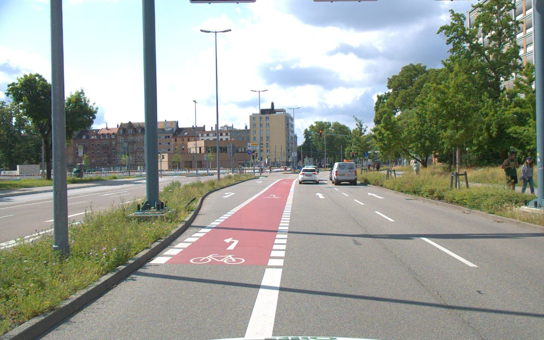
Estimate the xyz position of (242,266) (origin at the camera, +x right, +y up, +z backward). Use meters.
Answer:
(-0.52, -1.47, -7.09)

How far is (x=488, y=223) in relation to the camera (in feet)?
39.9

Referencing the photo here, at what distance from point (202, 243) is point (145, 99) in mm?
4760

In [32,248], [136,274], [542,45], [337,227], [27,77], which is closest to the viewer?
[136,274]

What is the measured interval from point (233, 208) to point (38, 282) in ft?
39.2

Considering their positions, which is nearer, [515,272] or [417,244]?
[515,272]

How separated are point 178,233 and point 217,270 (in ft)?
11.6

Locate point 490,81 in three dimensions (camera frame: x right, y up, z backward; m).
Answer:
(19.16, 7.33, -40.98)

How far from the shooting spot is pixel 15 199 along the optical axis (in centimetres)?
2843

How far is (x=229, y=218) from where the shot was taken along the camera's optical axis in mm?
13377

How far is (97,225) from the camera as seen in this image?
33.0 ft

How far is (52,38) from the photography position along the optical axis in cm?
690

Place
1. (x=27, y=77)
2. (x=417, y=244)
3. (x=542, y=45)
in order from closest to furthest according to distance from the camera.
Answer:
1. (x=417, y=244)
2. (x=542, y=45)
3. (x=27, y=77)

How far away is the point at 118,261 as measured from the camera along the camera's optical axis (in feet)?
20.7

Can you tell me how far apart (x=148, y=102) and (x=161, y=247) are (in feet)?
16.3

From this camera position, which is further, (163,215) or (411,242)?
(163,215)

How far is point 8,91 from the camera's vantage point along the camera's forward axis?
46.7 metres

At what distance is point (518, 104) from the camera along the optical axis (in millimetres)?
40979

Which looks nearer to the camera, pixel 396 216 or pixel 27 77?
pixel 396 216

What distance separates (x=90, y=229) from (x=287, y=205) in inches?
392

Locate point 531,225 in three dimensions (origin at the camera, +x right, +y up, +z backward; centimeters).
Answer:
(635, -137, -1136)

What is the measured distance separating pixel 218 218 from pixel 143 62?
4.64 meters

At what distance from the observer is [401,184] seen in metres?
26.0
